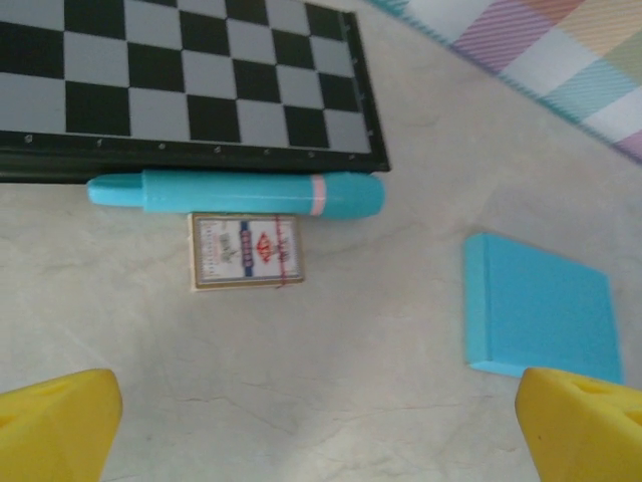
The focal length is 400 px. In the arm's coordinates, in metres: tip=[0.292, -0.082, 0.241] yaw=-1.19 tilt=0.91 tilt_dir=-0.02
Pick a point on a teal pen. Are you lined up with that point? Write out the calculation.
Teal pen: pixel (236, 192)
Where the gripper would land if lowered vertically: (179, 392)
Error right in the picture ~ 0.021 m
Error up in the picture ~ 0.144 m
Picture right, in the arm's axes = (cos(yaw), sin(yaw)) = (cos(-1.19), sin(-1.19)) = (0.372, -0.928)
Picture up, in the arm's axes = (-sin(yaw), cos(yaw)) = (0.928, 0.372)
Move = error right * picture right + error up * picture up = 0.021 * (0.372, -0.928) + 0.144 * (0.928, 0.372) = (0.141, 0.034) m
Goal = tip + move = (0.292, -0.082) + (0.141, 0.034) = (0.433, -0.048) m
Length of the move = sqrt(0.141**2 + 0.034**2) = 0.145 m
Lined up (within 0.02 m)? 0.145 >= 0.02, so no
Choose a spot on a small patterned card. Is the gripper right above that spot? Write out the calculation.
Small patterned card: pixel (246, 252)
Where the gripper would land if lowered vertically: (179, 392)
Error right in the picture ~ 0.036 m
Error up in the picture ~ 0.102 m
Picture right, in the arm's axes = (cos(yaw), sin(yaw)) = (cos(-1.19), sin(-1.19)) = (0.372, -0.928)
Picture up, in the arm's axes = (-sin(yaw), cos(yaw)) = (0.928, 0.372)
Move = error right * picture right + error up * picture up = 0.036 * (0.372, -0.928) + 0.102 * (0.928, 0.372) = (0.108, 0.005) m
Goal = tip + move = (0.292, -0.082) + (0.108, 0.005) = (0.400, -0.077) m
Length of the move = sqrt(0.108**2 + 0.005**2) = 0.108 m
Lined up (within 0.02 m)? 0.108 >= 0.02, so no
